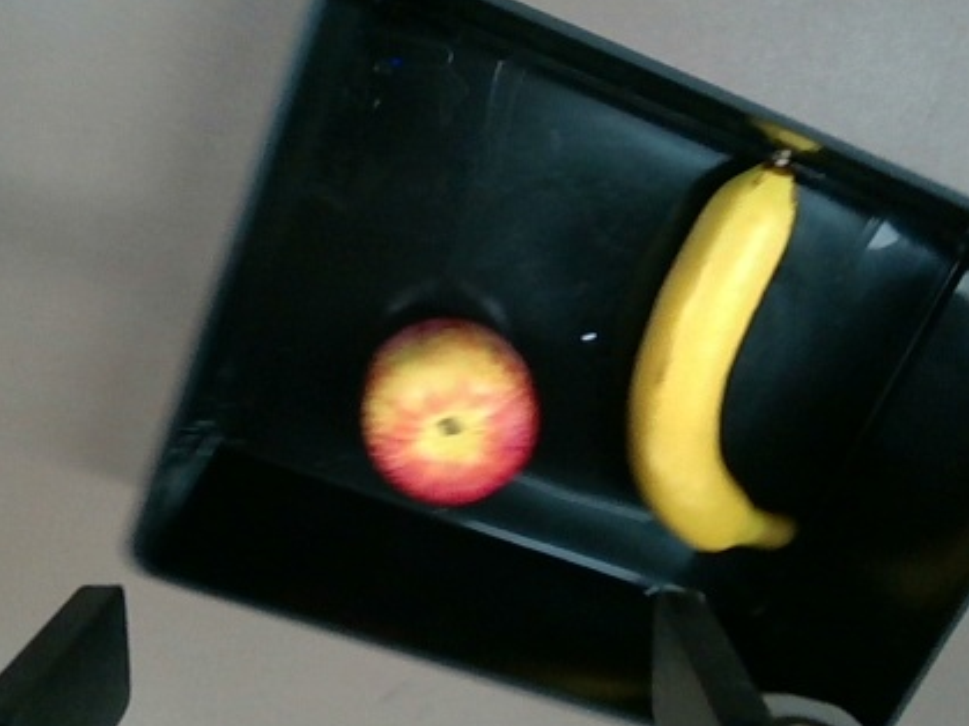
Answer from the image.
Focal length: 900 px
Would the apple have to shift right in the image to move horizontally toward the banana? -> Yes.
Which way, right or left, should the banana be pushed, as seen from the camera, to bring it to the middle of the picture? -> Left.
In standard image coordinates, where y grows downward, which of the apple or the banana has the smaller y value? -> The banana.
